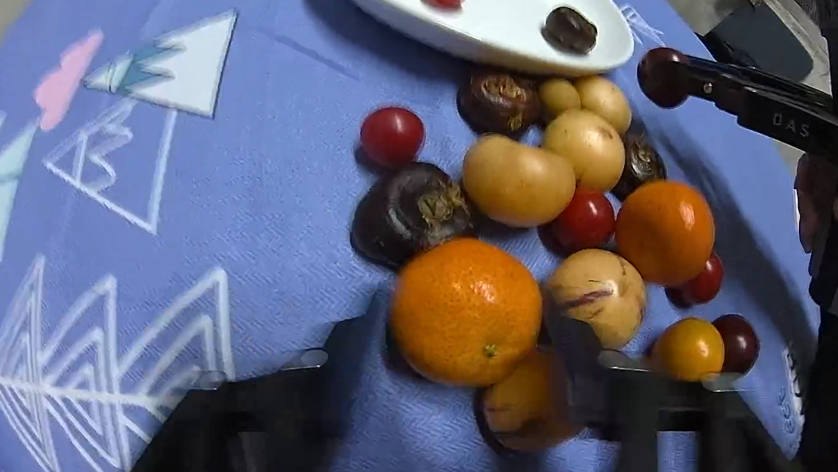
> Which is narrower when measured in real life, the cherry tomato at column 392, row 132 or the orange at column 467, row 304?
the cherry tomato
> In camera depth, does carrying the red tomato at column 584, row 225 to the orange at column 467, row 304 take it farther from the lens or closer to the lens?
closer
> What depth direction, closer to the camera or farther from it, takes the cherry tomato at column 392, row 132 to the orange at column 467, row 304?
closer
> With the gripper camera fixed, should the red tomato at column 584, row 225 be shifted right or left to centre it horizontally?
left
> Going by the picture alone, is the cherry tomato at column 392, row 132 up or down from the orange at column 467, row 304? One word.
up
